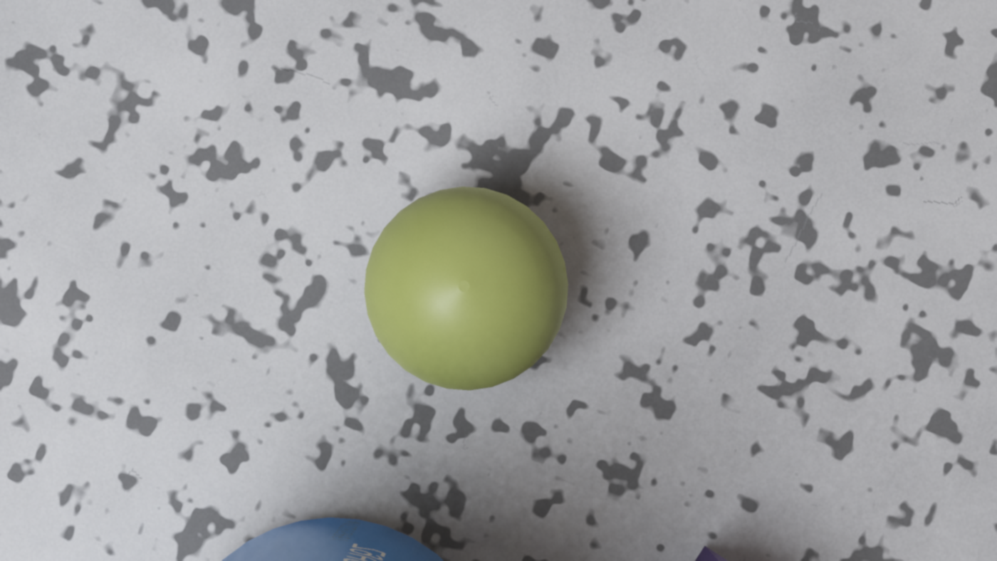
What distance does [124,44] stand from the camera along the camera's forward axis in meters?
0.338

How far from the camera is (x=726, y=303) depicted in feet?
1.102

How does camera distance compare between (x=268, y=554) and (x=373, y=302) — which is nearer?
(x=268, y=554)

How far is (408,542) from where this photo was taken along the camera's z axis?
321mm

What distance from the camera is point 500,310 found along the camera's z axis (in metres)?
0.296

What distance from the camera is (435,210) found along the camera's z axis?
303 mm

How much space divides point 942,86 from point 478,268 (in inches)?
4.63

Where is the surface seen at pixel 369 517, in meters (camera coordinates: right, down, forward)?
(-0.028, 0.052, 0.335)

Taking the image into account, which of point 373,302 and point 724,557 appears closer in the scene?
point 373,302

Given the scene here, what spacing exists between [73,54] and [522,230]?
0.368ft

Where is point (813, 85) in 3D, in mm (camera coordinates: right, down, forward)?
(70, -43, 337)

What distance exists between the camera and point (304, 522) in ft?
1.067

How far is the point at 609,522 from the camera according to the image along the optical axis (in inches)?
13.18

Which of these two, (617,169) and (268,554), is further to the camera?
(617,169)

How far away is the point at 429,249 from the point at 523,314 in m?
0.022

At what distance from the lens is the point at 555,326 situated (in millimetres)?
308

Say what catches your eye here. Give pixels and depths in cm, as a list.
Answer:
- ball [466,288]: 29.4 cm
